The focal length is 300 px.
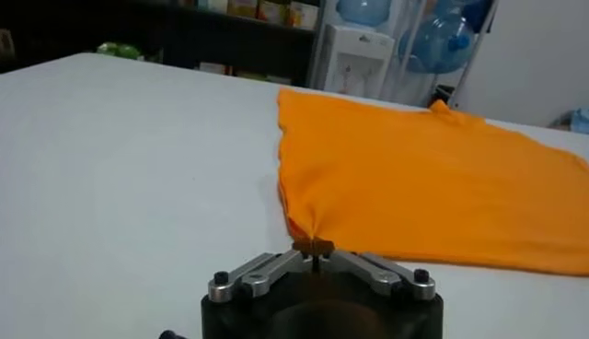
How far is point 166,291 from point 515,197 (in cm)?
39.7

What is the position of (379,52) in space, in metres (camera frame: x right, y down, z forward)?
(0.400, -0.570, 1.423)

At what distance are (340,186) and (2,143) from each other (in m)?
0.333

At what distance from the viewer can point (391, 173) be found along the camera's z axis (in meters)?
0.365

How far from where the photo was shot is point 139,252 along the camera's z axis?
206mm

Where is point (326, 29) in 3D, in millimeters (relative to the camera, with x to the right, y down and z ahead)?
(162, -746, 1554)

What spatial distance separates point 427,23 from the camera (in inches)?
57.40

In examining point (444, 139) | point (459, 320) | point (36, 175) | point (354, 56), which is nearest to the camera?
point (459, 320)

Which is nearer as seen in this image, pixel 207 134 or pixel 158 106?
pixel 207 134

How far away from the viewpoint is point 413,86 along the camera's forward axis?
6.135 ft

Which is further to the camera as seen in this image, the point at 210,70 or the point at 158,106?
the point at 210,70

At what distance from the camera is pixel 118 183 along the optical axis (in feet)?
0.879

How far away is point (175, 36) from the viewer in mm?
1656

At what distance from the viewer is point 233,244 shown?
22.8 cm

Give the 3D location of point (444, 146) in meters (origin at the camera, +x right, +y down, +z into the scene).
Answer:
(0.240, -0.044, 0.483)

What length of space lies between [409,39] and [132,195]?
1.543 metres

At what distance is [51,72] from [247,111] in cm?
31.9

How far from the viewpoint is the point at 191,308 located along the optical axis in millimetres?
178

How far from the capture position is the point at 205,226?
0.789 ft

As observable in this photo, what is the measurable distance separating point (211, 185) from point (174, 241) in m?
0.079

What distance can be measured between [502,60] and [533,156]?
5.581ft

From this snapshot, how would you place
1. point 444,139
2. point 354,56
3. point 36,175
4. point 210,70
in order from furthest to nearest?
point 210,70 > point 354,56 > point 444,139 > point 36,175

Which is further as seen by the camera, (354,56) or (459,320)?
(354,56)
